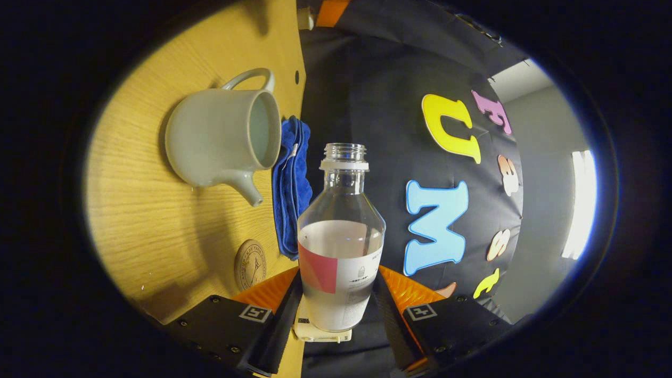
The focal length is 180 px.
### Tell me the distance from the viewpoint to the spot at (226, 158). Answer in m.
Looks like 0.069 m.

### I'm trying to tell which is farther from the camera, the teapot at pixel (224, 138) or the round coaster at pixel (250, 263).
The more distant is the round coaster.

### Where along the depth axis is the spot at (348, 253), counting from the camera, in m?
The spot at (348, 253) sits about 0.093 m away.

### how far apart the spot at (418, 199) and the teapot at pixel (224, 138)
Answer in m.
My estimate is 0.557 m.

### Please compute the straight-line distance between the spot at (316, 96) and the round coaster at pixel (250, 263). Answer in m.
About 0.634 m.

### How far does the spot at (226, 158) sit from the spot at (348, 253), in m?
Somewhere around 0.088 m.

